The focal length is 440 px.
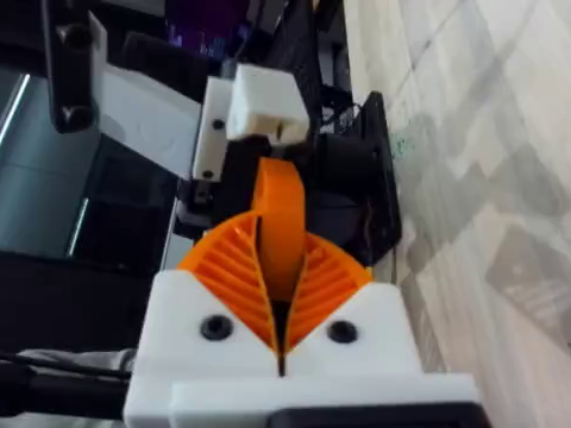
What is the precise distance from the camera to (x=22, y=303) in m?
1.61

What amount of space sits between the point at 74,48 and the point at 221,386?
10.42 inches

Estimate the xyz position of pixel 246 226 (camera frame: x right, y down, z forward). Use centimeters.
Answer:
(-1.6, 0.5, 18.1)

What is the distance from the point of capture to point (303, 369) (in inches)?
5.01

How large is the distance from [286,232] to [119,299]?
172.5 centimetres

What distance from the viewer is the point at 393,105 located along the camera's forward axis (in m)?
0.47

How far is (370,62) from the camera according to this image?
56.6cm

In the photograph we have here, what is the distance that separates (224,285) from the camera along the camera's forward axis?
159 millimetres

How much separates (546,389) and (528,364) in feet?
0.05

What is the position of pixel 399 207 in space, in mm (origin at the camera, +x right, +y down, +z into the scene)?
(107, -6, 417)

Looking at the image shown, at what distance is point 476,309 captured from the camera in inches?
11.42

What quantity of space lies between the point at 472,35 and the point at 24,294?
1.78 metres

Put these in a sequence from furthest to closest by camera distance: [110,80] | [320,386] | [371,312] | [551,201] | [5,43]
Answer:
[5,43]
[110,80]
[551,201]
[371,312]
[320,386]

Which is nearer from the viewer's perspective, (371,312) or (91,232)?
(371,312)

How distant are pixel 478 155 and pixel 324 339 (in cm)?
23.6

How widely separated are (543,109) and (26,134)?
4279 millimetres

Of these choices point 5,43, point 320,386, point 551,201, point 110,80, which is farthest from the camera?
point 5,43

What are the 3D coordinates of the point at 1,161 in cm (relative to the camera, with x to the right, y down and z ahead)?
(-241.2, -45.0, 359.2)

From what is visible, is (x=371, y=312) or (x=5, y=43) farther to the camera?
(x=5, y=43)

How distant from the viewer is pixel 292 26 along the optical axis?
0.90 meters

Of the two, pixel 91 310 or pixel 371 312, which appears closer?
pixel 371 312

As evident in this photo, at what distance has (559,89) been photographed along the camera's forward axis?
0.26 m

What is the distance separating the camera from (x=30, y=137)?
3.73m
